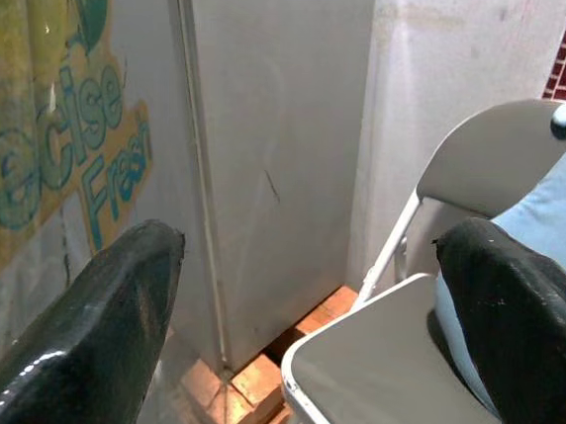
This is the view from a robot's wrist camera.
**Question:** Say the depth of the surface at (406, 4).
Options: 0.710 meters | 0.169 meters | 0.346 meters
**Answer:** 0.710 meters

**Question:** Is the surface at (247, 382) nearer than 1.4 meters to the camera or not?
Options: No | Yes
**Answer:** Yes

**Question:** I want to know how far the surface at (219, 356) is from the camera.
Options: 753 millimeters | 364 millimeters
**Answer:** 753 millimeters

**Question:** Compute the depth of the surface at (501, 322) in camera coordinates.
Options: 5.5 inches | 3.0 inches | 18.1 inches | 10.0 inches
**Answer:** 3.0 inches

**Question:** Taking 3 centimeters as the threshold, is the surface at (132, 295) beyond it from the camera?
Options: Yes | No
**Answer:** Yes

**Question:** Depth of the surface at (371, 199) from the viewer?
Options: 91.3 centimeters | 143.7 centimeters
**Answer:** 91.3 centimeters

